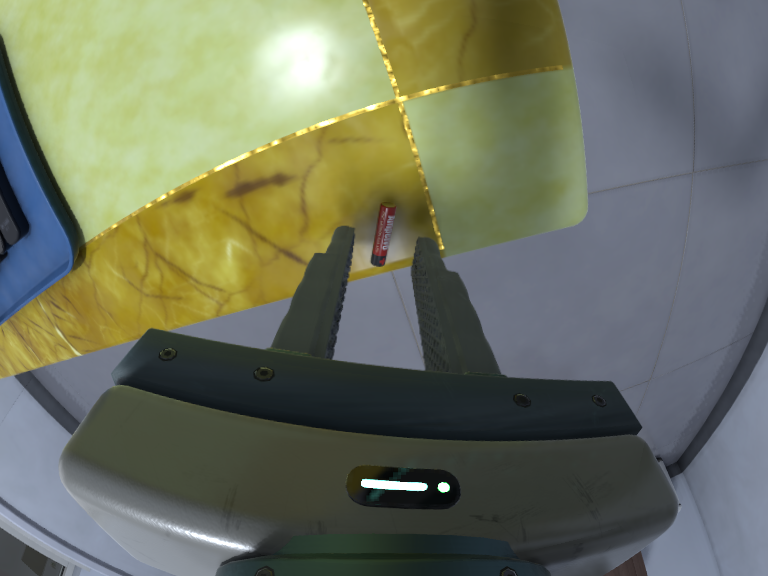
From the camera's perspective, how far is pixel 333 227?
0.231 metres

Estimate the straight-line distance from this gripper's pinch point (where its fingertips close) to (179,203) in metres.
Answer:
0.152

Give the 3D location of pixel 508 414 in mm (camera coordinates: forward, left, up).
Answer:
(71, -27, -28)

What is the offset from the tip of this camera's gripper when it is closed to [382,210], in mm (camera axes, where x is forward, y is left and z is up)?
(7, 1, 26)

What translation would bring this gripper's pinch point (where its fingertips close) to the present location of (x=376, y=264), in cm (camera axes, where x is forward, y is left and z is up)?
(2.8, 0.5, -0.6)

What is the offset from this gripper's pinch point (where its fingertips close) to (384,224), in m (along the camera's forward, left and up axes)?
(0.011, 0.000, 0.018)

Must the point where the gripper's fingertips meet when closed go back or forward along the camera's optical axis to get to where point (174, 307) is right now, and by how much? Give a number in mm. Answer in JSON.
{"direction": "forward", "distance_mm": 66}

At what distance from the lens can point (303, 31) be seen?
159 millimetres

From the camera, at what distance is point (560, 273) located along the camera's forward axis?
77.6 cm

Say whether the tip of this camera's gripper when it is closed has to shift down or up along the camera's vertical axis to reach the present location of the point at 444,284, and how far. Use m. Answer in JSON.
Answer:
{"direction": "down", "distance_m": 0.021}

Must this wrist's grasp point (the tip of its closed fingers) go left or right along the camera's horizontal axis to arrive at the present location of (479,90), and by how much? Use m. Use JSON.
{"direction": "right", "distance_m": 0.056}

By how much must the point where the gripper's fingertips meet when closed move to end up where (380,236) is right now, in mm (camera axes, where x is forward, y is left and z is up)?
(16, 2, 11)

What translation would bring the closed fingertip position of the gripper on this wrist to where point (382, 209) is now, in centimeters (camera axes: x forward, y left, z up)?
(0.7, 0.1, 2.6)

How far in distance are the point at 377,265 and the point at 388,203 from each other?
0.043 meters

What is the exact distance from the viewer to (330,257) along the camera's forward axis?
0.510ft

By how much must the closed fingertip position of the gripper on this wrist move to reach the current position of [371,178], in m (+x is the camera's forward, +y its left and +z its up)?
(0.004, 0.008, 0.046)

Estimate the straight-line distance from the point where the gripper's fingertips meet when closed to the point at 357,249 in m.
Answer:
0.038

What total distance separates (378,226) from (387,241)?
0.47 inches

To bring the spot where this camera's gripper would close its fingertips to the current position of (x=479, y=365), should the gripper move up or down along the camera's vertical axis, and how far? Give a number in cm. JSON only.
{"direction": "down", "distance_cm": 4.6}
